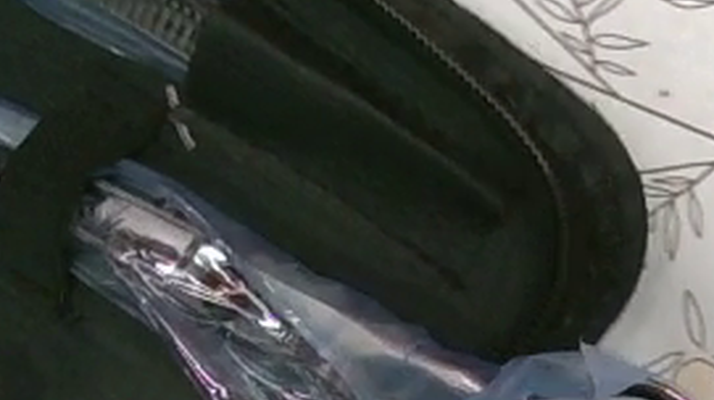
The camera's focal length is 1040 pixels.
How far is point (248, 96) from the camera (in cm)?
15.5
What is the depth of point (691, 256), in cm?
17.0
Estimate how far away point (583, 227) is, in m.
0.151
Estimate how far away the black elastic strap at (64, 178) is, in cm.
17.2
